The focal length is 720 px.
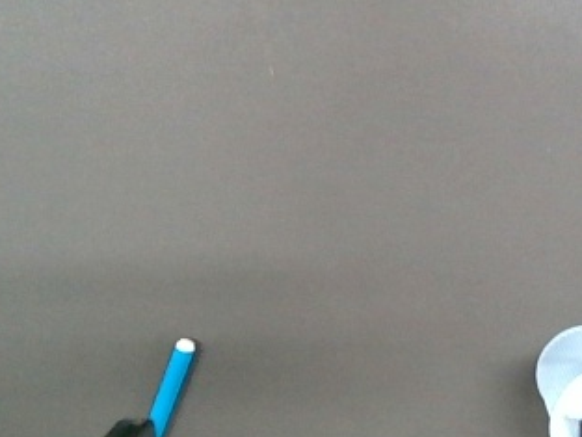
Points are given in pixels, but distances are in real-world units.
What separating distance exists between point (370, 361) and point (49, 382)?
273mm

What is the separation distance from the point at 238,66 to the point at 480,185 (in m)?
0.206

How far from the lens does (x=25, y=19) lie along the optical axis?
0.581 m

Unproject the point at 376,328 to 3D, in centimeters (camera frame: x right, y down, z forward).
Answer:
(6.9, 8.8, 57.9)

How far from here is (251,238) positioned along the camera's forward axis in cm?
58.3

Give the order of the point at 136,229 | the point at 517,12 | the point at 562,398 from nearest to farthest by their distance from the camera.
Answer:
the point at 562,398 < the point at 517,12 < the point at 136,229

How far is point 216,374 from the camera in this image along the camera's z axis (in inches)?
24.16

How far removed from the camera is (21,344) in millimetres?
642

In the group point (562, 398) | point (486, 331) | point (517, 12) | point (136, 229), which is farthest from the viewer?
point (136, 229)

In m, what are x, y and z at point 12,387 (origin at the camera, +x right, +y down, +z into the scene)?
(-0.232, 0.142, 0.652)

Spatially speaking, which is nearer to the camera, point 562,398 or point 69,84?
point 562,398

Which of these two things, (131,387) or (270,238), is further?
(131,387)

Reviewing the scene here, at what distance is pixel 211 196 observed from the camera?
58.2 cm

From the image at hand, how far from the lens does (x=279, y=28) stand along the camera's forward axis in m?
0.544

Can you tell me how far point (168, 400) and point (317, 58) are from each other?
0.301m

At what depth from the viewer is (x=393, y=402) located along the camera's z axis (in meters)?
0.589

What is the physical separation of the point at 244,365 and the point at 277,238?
0.366 feet

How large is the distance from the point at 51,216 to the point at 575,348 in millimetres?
428

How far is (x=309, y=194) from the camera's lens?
566mm

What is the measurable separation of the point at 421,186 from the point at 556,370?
6.85 inches

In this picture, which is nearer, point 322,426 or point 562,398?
point 562,398

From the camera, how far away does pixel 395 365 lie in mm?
582

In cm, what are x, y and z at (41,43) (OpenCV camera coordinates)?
(-18.9, -13.5, 58.2)
